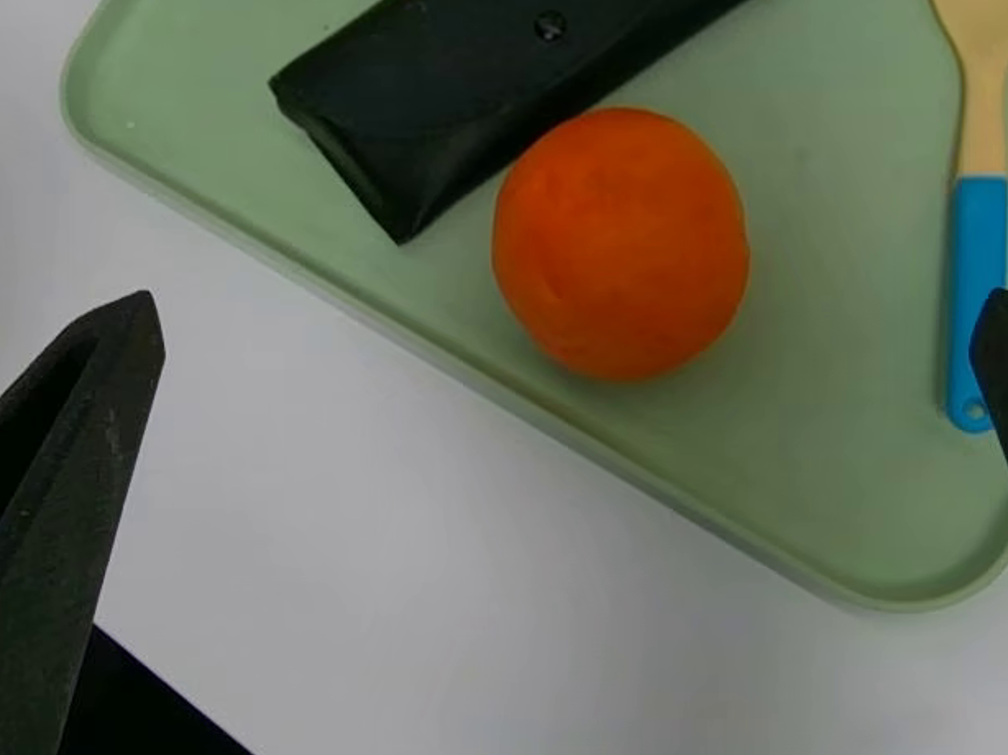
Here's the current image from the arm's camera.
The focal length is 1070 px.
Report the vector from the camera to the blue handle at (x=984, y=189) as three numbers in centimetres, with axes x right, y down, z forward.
[14.9, -5.3, 30.8]
